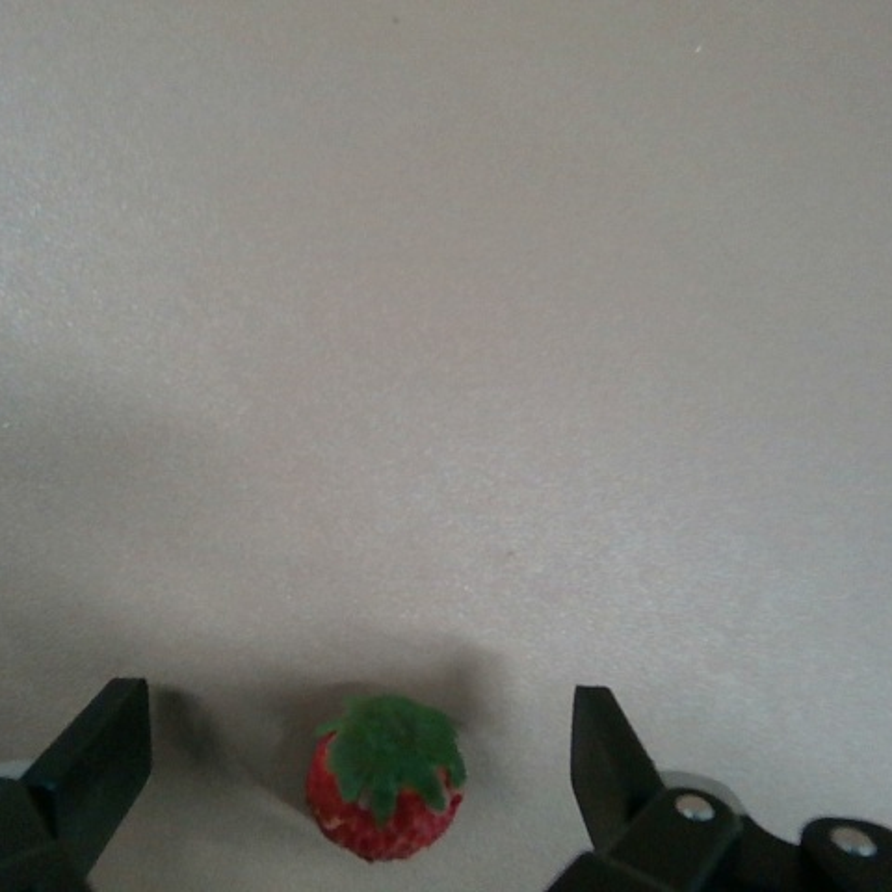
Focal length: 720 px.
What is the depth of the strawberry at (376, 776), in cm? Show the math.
Physical span ≈ 2.9 cm
Endpoints: (313, 762), (461, 796)
Span in the image = √((461 - 313)² + (796 - 762)²) = 152 px
Distance from the camera = focal length · physical span / span in the image = 720 · 2.9 / 152 = 13.7 cm
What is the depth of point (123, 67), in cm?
15.8
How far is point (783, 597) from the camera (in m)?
0.182
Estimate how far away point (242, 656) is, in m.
0.155
